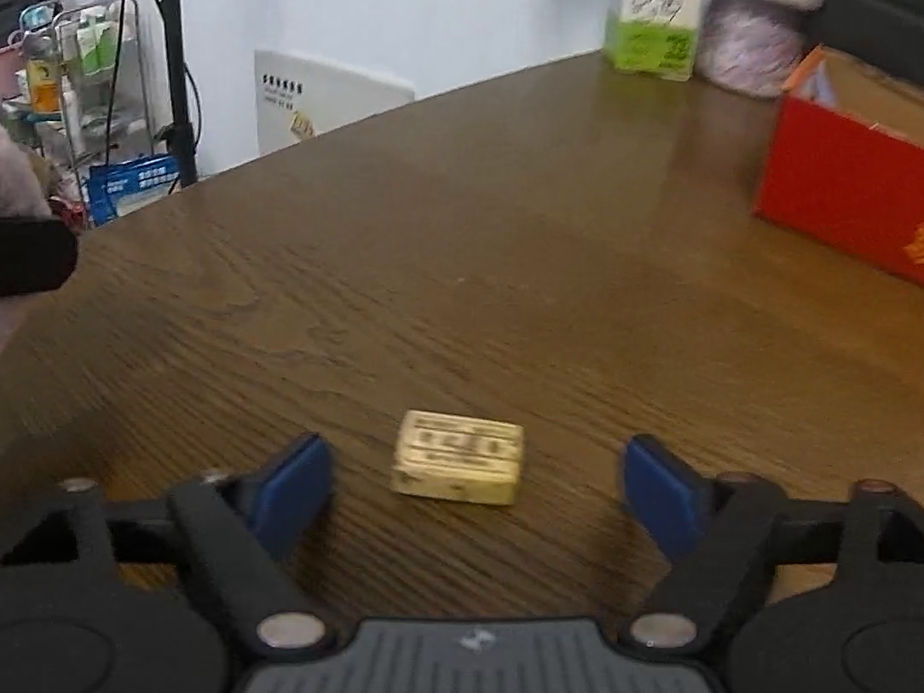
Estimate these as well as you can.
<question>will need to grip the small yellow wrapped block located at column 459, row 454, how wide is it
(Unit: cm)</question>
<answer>I'd say 2.3cm.</answer>
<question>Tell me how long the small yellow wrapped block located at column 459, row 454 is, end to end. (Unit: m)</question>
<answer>Somewhere around 0.033m.</answer>
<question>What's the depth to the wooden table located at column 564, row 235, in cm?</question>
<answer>The wooden table located at column 564, row 235 sits about 28.2cm away.</answer>
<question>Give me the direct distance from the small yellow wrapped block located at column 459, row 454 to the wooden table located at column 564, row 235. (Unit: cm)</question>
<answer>Around 14.6cm, point to point.</answer>
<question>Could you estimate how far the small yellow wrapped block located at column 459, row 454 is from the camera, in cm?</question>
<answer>Roughly 16.0cm from the viewpoint.</answer>
